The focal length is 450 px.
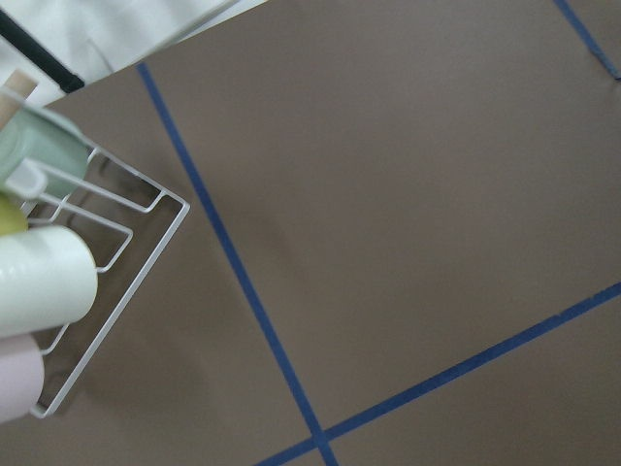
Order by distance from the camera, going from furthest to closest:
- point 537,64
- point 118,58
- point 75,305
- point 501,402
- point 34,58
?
point 118,58 → point 34,58 → point 537,64 → point 501,402 → point 75,305

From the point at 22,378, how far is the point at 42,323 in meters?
0.037

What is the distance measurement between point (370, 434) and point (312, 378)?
6.6 cm

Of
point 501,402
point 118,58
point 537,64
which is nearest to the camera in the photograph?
point 501,402

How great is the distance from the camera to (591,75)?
41.8cm

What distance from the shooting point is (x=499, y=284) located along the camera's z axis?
39.2 centimetres

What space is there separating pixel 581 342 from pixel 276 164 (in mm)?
306

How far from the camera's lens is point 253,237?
15.97 inches

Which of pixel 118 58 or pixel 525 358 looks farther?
pixel 118 58

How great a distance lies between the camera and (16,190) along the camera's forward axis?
0.262 meters

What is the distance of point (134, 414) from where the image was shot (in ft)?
1.267

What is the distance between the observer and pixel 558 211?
0.399 m

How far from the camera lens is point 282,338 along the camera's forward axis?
0.391m

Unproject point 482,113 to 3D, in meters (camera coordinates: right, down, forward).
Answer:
(0.158, -0.113, 0.416)

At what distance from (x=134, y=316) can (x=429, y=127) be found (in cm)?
31.5

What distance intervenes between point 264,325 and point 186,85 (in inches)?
9.35

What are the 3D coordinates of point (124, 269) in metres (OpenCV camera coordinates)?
(-0.166, 0.030, 0.403)

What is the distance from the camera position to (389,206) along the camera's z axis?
1.330 feet

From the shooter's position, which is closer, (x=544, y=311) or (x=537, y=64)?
(x=544, y=311)

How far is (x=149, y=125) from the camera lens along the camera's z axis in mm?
426

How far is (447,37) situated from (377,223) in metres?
0.193

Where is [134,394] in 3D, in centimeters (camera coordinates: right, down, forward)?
(-15.2, 13.7, 38.9)

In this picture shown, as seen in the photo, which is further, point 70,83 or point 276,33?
point 70,83
